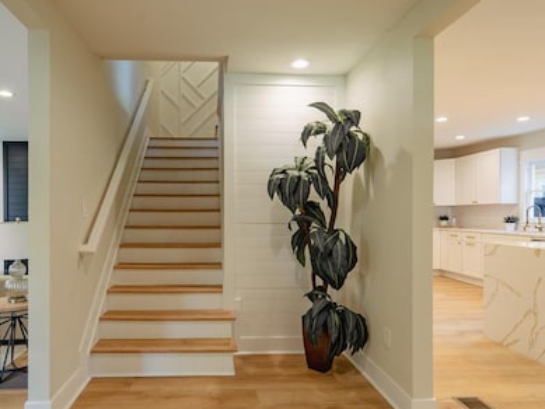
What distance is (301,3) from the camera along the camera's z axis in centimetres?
232

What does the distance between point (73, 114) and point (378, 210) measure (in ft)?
7.27

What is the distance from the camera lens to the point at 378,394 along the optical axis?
2637 millimetres

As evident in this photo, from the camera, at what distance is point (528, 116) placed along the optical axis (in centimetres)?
549

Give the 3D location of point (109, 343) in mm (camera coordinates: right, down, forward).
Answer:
(-1259, 1074, 2734)

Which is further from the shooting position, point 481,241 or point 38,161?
point 481,241

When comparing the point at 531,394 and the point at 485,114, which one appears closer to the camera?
the point at 531,394

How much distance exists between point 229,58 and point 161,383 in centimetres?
252

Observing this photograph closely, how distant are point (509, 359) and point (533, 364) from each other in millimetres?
157

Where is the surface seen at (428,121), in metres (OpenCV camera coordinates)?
(0.89, -0.48, 2.41)

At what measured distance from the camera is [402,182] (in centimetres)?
249

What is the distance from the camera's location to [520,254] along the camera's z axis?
3.68 meters

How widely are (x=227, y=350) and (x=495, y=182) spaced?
5695 mm

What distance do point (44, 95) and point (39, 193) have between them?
0.57 meters

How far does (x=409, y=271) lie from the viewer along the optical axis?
2372 millimetres

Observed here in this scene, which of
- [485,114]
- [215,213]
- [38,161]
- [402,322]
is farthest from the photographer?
[485,114]

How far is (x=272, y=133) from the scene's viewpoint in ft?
11.1

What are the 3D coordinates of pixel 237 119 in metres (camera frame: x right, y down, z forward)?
(-0.33, -0.74, 3.34)

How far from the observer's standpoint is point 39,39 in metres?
2.07

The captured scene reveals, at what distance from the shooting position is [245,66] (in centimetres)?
321

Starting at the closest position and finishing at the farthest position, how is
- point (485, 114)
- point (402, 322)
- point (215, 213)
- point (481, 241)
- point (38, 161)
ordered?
point (38, 161) → point (402, 322) → point (215, 213) → point (485, 114) → point (481, 241)

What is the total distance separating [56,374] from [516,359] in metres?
3.60

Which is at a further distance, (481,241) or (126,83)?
(481,241)
